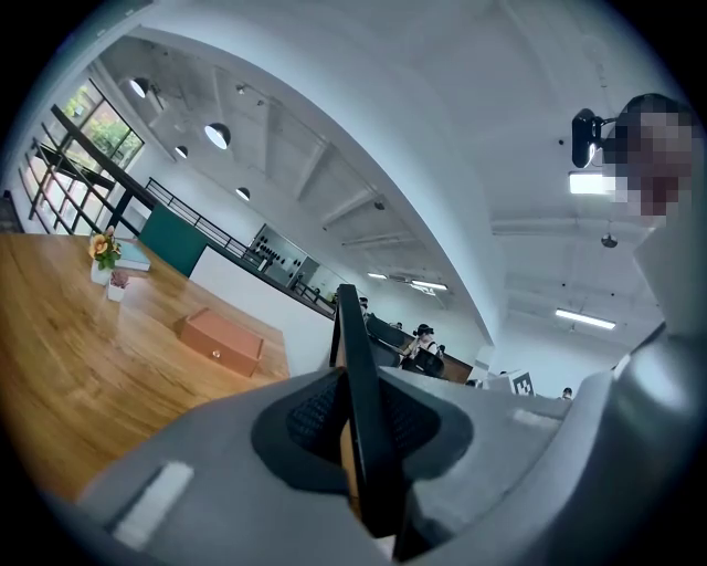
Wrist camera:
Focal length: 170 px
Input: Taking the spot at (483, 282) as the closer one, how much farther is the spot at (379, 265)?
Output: 3.82 meters
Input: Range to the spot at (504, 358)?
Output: 3.07 meters
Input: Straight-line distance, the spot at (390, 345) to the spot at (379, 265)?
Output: 5.14 meters
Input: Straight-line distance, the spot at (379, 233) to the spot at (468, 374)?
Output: 4.49 meters
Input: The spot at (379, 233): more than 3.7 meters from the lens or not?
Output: yes
